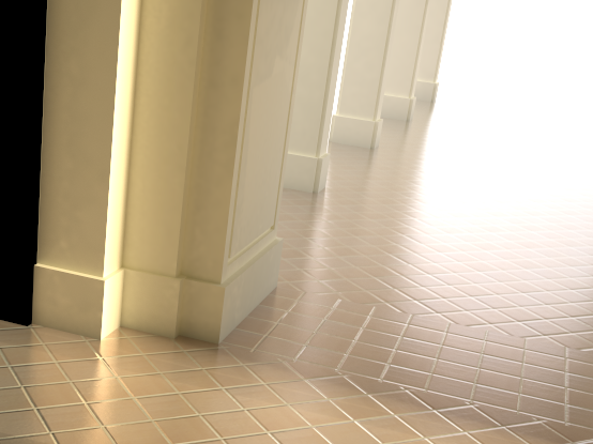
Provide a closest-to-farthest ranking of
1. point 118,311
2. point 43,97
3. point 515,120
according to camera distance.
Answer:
point 43,97 → point 118,311 → point 515,120

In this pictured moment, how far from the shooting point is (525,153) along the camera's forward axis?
16.6 meters

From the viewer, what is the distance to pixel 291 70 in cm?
722

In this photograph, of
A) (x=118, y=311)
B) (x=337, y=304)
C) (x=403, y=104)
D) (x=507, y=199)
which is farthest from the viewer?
(x=403, y=104)

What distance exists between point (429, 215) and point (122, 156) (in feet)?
18.6

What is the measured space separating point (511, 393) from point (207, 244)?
2.28m

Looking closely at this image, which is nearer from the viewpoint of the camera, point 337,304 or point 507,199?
point 337,304

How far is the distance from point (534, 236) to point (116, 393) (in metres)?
6.53

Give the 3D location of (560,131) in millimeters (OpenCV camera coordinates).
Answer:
(5387, -1823, 20118)

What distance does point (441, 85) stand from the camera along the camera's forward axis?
2665cm

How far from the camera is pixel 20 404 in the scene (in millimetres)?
5190

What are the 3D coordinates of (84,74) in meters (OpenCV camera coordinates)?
(-1.34, -0.93, 5.94)

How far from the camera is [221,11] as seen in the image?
6047mm

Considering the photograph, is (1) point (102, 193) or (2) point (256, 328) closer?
(1) point (102, 193)

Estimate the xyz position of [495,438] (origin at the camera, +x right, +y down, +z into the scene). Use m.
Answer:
(1.19, 1.30, 5.66)

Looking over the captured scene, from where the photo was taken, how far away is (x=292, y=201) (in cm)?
1097

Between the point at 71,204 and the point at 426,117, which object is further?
the point at 426,117

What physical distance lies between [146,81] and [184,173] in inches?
25.2

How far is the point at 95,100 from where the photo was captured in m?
5.95

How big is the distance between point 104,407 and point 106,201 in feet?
4.72

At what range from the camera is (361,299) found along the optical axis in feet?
25.8

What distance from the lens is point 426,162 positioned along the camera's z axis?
1461 cm

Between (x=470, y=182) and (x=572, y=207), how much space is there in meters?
1.45
